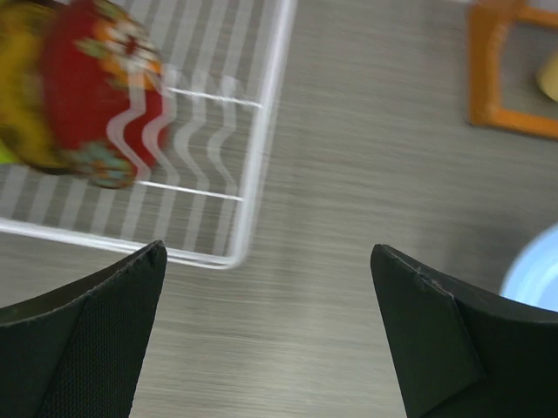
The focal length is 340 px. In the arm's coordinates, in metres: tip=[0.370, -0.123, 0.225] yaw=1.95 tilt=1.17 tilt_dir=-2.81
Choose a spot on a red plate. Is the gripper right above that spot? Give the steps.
Red plate: pixel (96, 96)
Going straight down, the gripper lands at: (252, 287)
Offset right in the picture ~ -0.137 m
Offset up in the picture ~ 0.148 m
Picture right, in the arm's axes = (cos(yaw), sin(yaw)) = (cos(1.95), sin(1.95)) = (-0.370, 0.929)
Picture up, in the arm's axes = (-sin(yaw), cos(yaw)) = (-0.929, -0.370)
Move = offset right * picture right + offset up * picture up = -0.137 * (-0.370, 0.929) + 0.148 * (-0.929, -0.370) = (-0.087, -0.182) m
Target = tip + move = (0.370, -0.123) + (-0.087, -0.182) = (0.283, -0.305) m
Distance to move = sqrt((-0.087)**2 + (-0.182)**2) = 0.202 m
Lined up (within 0.02 m)? 0.202 >= 0.02, so no
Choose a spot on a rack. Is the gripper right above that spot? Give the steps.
Rack: pixel (261, 113)
Going straight down, the gripper lands at: (252, 287)
Offset right in the picture ~ 0.007 m
Offset up in the picture ~ 0.195 m
Picture right, in the arm's axes = (cos(yaw), sin(yaw)) = (cos(1.95), sin(1.95)) = (-0.370, 0.929)
Picture up, in the arm's axes = (-sin(yaw), cos(yaw)) = (-0.929, -0.370)
Move = offset right * picture right + offset up * picture up = 0.007 * (-0.370, 0.929) + 0.195 * (-0.929, -0.370) = (-0.184, -0.066) m
Target = tip + move = (0.370, -0.123) + (-0.184, -0.066) = (0.186, -0.189) m
Distance to move = sqrt((-0.184)**2 + (-0.066)**2) = 0.195 m
Lined up (within 0.02 m)? 0.195 >= 0.02, so no
